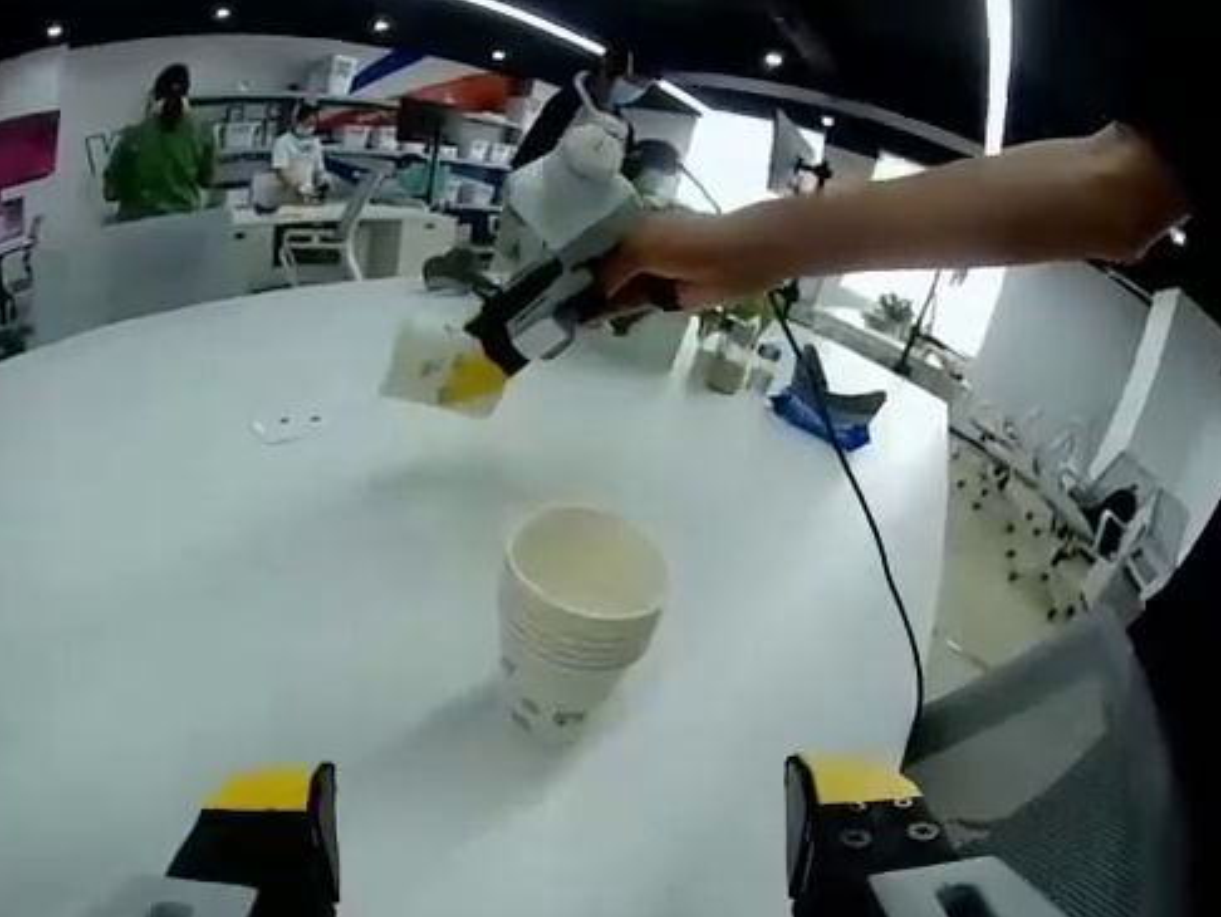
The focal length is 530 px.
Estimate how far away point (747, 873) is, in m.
0.220
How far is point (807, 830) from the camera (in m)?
0.077
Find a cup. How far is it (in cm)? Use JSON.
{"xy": [584, 576], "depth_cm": 25.7}
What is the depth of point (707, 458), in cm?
60.7
